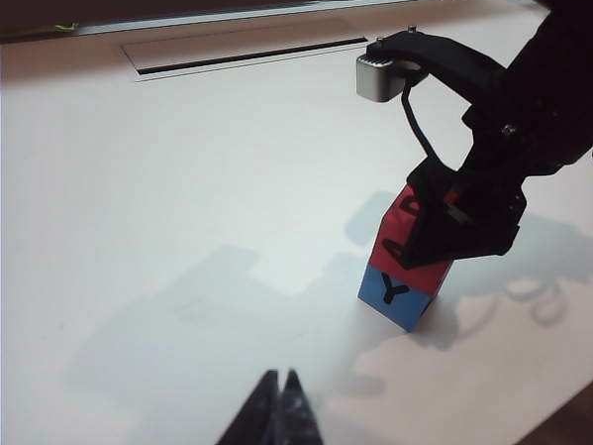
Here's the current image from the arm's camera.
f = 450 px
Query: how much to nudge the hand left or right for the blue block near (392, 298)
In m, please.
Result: 0.058m to the right
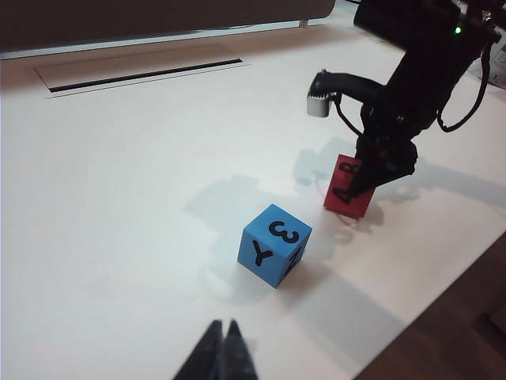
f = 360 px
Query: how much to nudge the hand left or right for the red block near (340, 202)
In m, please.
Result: 0.106m to the right
